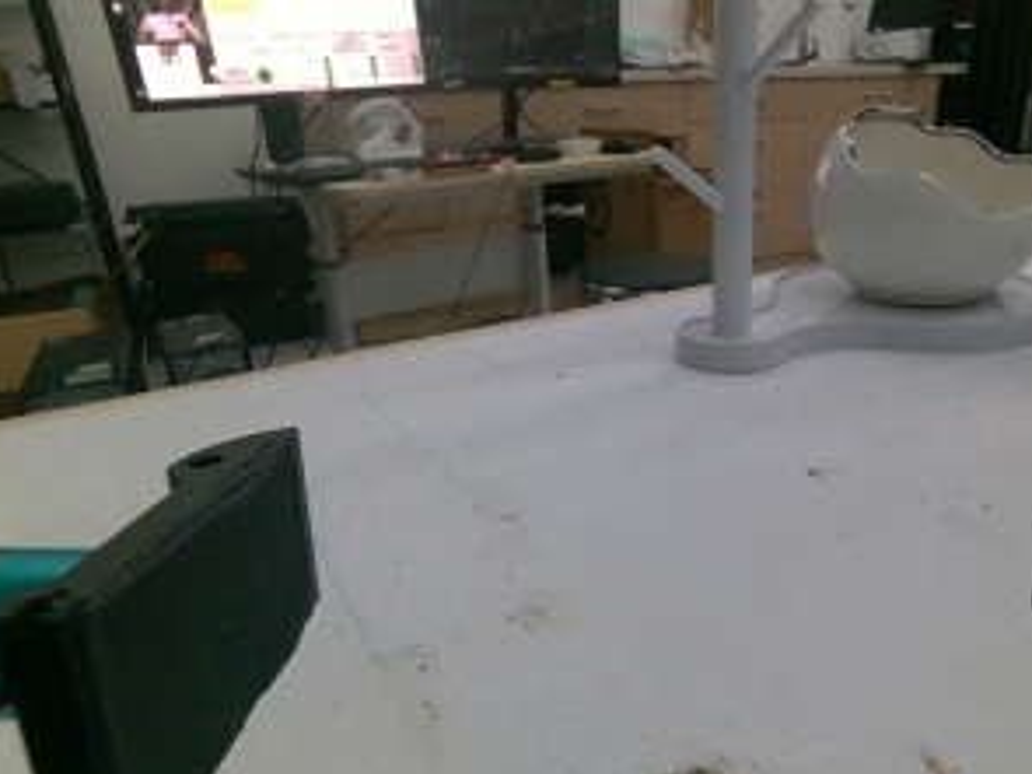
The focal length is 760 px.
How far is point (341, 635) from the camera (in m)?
0.21
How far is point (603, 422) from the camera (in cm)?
33.9
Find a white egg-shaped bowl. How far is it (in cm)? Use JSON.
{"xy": [928, 204], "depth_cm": 39.3}
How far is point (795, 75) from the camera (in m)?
2.76
